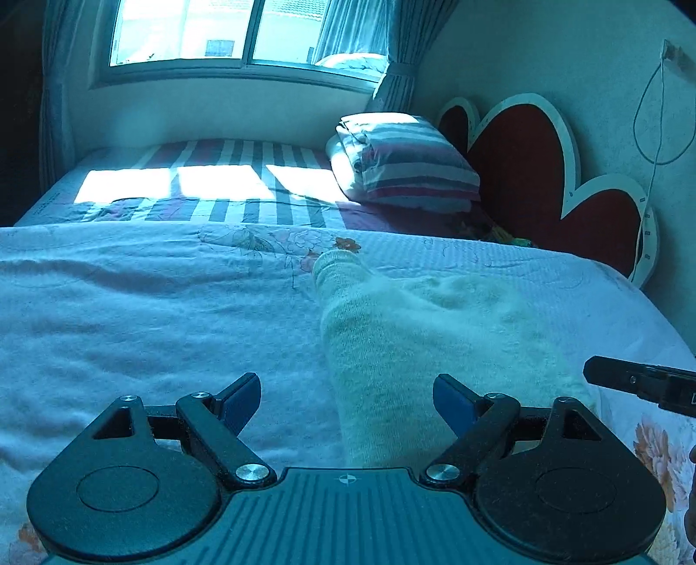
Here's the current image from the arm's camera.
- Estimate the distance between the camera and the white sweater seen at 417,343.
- 19.8 centimetres, roughly.
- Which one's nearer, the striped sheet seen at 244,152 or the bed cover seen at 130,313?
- The bed cover, by the look of it.
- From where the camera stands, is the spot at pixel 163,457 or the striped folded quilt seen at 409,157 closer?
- The spot at pixel 163,457, it seems.
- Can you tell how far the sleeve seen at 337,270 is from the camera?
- It's about 23.8 centimetres away.
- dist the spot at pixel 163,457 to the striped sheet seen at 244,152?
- ~159.9 centimetres
